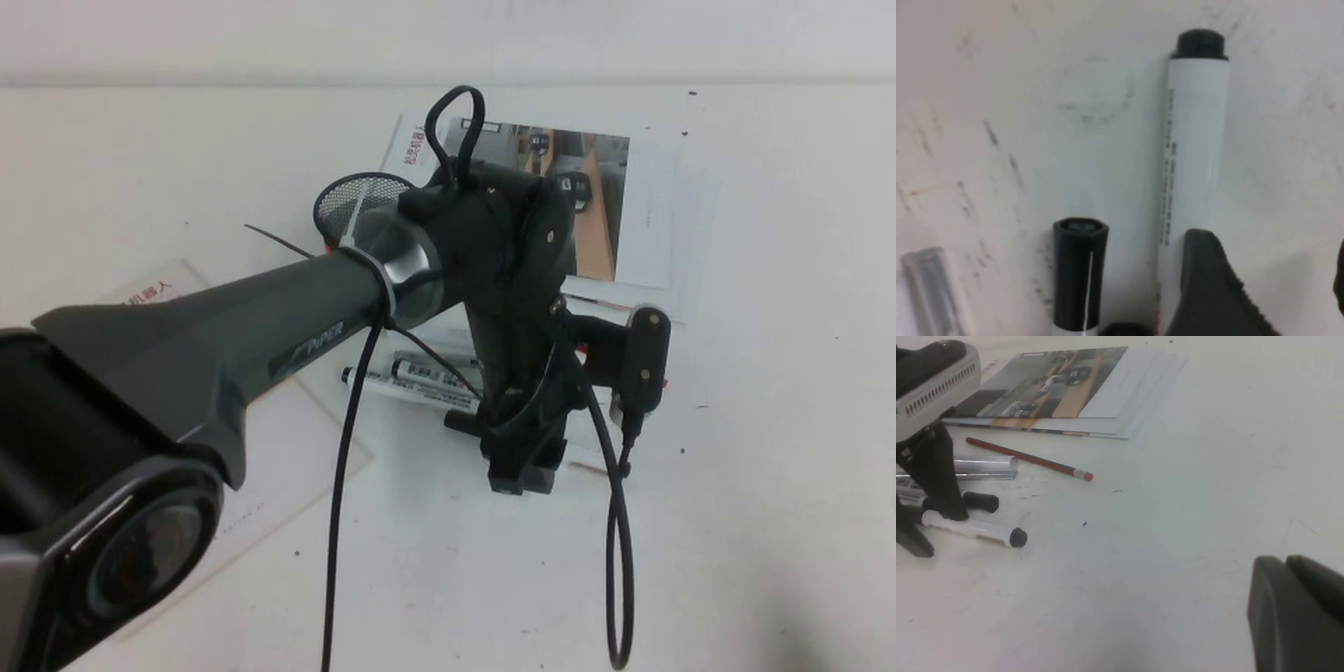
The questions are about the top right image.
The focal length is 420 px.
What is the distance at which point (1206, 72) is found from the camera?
115mm

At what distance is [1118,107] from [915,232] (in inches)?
2.91

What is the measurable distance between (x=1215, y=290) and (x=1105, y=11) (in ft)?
0.267

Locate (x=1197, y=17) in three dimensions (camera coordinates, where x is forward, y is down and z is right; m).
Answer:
(0.120, -0.044, 0.023)

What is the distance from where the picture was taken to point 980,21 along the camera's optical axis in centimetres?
12.0

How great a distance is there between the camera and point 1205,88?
0.380ft

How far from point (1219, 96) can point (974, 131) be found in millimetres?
72

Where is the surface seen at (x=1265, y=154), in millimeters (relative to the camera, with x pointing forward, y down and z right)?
(128, -6, 45)

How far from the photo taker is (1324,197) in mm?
130

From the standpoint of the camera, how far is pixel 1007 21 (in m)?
0.120

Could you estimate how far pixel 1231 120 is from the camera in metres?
0.126

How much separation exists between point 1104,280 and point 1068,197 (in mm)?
30

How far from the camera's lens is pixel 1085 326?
0.421ft

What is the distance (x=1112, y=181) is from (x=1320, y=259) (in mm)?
70

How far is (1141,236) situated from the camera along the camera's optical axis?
0.438 feet

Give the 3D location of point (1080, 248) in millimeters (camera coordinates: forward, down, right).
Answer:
(122, 22, -10)

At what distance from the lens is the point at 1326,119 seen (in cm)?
12.6

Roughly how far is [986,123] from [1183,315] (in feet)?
0.278
